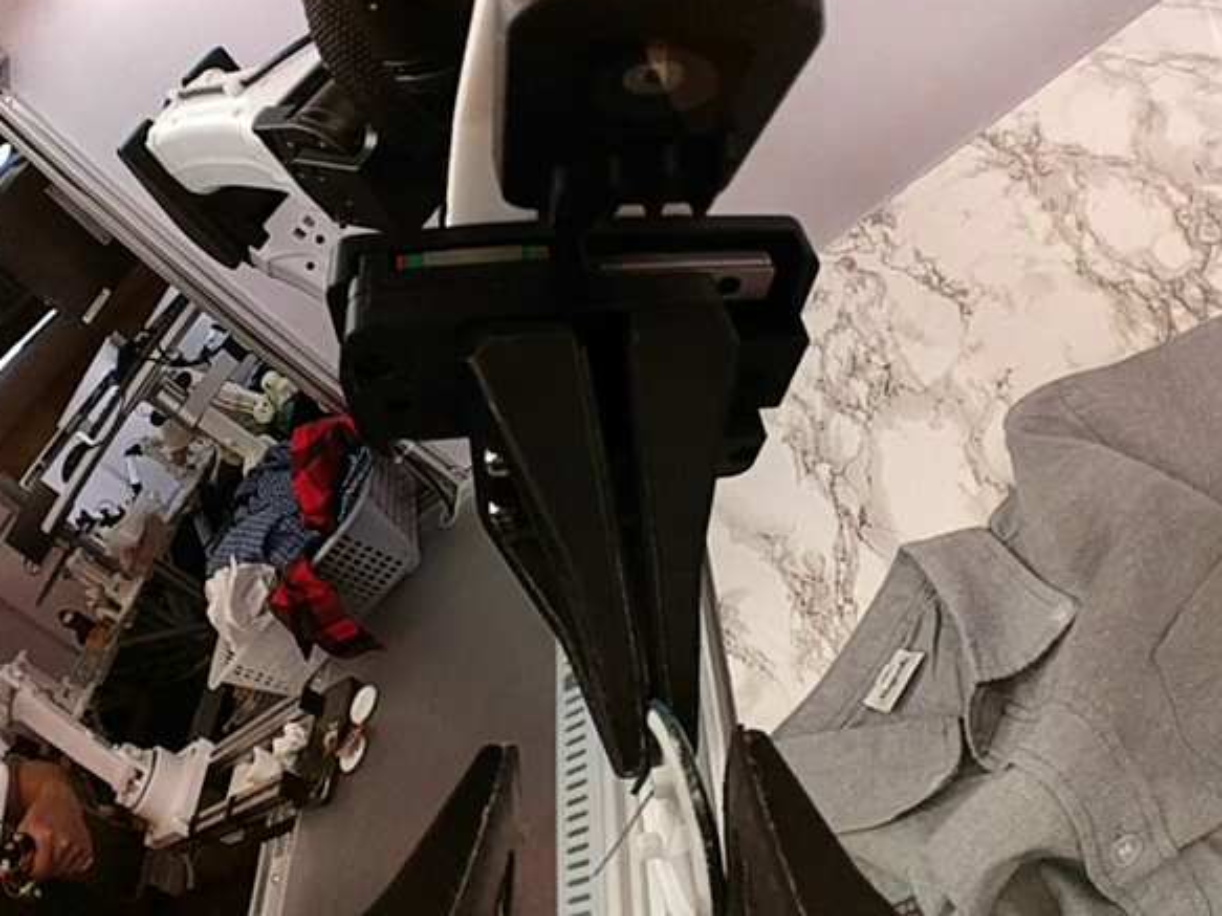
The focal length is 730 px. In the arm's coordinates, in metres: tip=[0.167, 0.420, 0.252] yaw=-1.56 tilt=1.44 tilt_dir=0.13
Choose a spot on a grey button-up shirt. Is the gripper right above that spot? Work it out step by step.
Grey button-up shirt: pixel (1080, 757)
Spot straight below the gripper: (655, 793)
Gap right in the picture ≈ 0.051 m
Gap up in the picture ≈ 0.026 m
Picture right, in the arm's axes = (cos(yaw), sin(yaw)) = (cos(-1.56), sin(-1.56)) = (0.011, -1.000)
Picture up, in the arm's axes = (-sin(yaw), cos(yaw)) = (1.000, 0.011)
Move = gap right × picture right + gap up × picture up = 0.051 × (0.011, -1.000) + 0.026 × (1.000, 0.011) = (0.027, -0.051) m
Goal = tip + move = (0.167, 0.420) + (0.027, -0.051) = (0.194, 0.369) m
Distance to move = √(0.027² + (-0.051)²) = 0.058 m
Lined up (within 0.02 m)? 0.058 ≥ 0.02, so no
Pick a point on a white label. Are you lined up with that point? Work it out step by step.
White label: pixel (896, 675)
Spot straight below the gripper: (655, 793)
Gap right in the picture ≈ -0.017 m, ignoring height (the point only appears right of the landing spot because of the viewpoint)
Gap up in the picture ≈ 0.127 m
Picture right, in the arm's axes = (cos(yaw), sin(yaw)) = (cos(-1.56), sin(-1.56)) = (0.011, -1.000)
Picture up, in the arm's axes = (-sin(yaw), cos(yaw)) = (1.000, 0.011)
Move = gap right × picture right + gap up × picture up = -0.017 × (0.011, -1.000) + 0.127 × (1.000, 0.011) = (0.127, 0.018) m
Goal = tip + move = (0.167, 0.420) + (0.127, 0.018) = (0.294, 0.438) m
Distance to move = √(0.127² + 0.018²) = 0.128 m
Lined up (within 0.02 m)? 0.128 ≥ 0.02, so no
